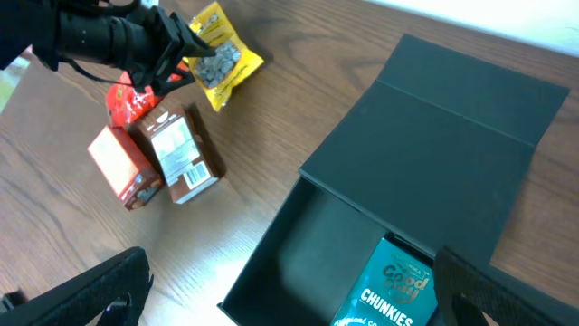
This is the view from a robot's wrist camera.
Using the gripper's own axes, the move from the fingertips to the yellow plastic snack pouch is 10.5 cm to the left, 0.9 cm up and 40.8 cm forward.
